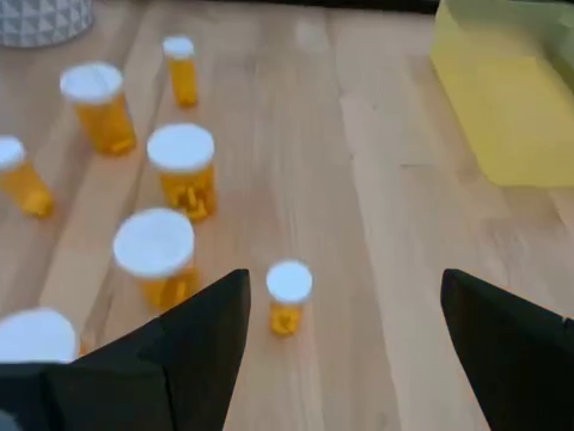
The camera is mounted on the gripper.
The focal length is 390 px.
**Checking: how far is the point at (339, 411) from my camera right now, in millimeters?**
235 millimeters

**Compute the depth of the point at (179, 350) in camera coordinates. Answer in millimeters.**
64 millimeters

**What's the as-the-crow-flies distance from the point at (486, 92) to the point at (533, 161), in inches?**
3.1 inches

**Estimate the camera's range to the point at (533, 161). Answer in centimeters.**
32.7 centimeters

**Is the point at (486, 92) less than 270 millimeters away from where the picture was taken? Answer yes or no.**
no

